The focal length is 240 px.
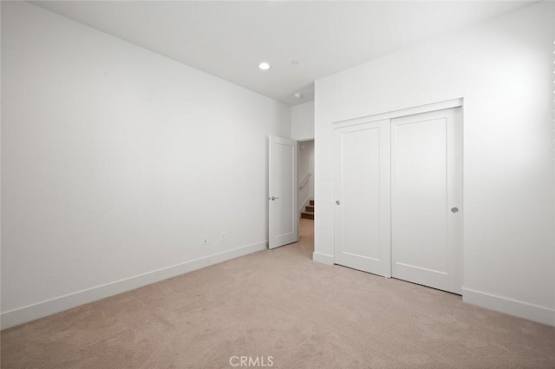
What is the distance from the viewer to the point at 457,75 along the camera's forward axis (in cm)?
264

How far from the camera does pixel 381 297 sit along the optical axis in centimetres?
264

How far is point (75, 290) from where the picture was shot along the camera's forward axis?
247cm

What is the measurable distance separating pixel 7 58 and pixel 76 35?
0.65 m

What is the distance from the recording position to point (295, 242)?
16.7 feet

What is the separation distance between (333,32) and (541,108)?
2067 mm

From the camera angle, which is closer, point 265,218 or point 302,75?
point 302,75

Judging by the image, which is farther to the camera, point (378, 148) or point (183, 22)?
point (378, 148)

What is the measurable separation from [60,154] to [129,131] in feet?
2.32

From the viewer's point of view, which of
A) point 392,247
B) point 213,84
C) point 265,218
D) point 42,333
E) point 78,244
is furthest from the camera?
point 265,218

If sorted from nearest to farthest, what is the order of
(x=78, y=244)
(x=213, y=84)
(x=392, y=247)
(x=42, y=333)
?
(x=42, y=333) → (x=78, y=244) → (x=392, y=247) → (x=213, y=84)

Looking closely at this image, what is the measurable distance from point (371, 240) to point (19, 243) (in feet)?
12.5

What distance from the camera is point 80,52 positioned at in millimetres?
2521

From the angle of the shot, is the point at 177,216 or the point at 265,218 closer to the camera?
the point at 177,216

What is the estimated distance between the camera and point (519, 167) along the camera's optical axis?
2277 millimetres

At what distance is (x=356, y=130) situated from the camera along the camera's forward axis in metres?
3.49

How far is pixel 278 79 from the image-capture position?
3867 mm

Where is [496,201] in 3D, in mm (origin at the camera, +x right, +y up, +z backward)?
(2156, -171, -2396)

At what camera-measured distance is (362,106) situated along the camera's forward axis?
11.1 ft

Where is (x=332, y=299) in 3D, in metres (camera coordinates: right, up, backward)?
(0.58, -1.22, -2.58)

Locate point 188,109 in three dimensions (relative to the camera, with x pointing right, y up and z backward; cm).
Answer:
(-127, 106, -347)

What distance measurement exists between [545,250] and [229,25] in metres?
3.70

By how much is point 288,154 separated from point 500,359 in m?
3.94
